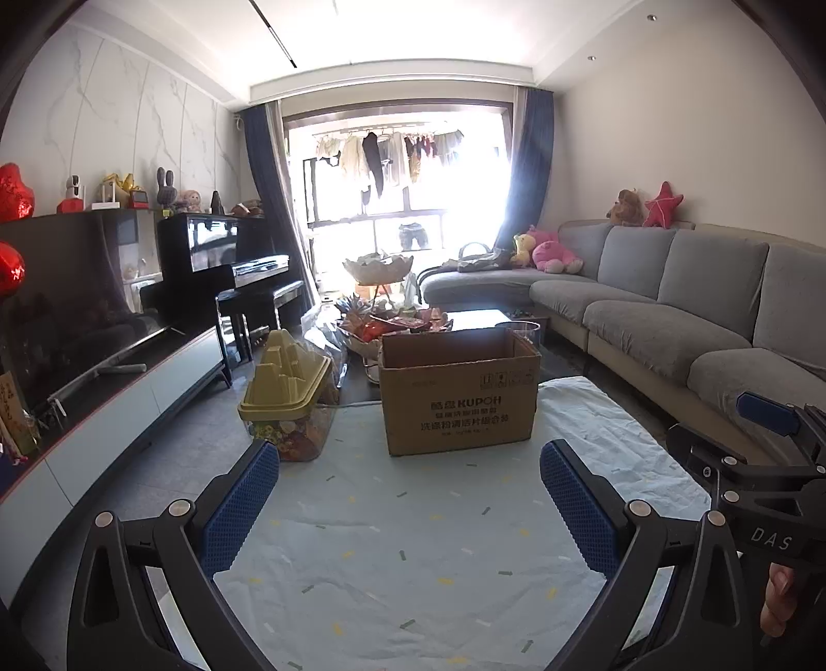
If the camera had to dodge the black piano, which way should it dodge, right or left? Right.
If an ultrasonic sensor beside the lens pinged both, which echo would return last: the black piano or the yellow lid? The black piano.
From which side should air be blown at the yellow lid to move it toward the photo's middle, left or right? Left.
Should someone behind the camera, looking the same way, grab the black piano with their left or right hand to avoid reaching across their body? Left.
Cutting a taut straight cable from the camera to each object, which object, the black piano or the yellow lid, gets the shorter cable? The yellow lid.
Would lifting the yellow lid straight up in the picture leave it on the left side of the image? Yes.
